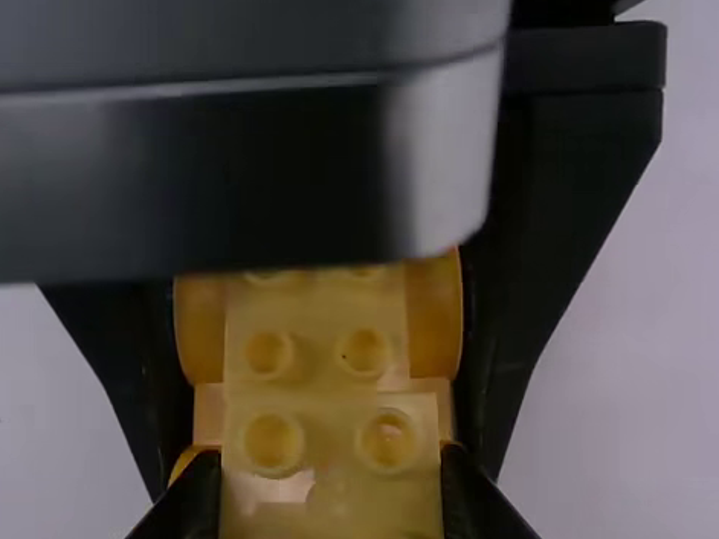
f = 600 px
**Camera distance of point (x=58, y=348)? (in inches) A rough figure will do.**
The camera is 6 in from point (x=58, y=348).

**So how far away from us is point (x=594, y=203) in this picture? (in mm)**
About 87 mm from the camera.

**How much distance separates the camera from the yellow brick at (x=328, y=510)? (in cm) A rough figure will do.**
Close to 9 cm.

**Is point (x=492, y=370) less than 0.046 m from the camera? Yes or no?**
No

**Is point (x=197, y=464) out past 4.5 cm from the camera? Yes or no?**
Yes

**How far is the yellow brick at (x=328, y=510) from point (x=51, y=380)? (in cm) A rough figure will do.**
approx 9 cm

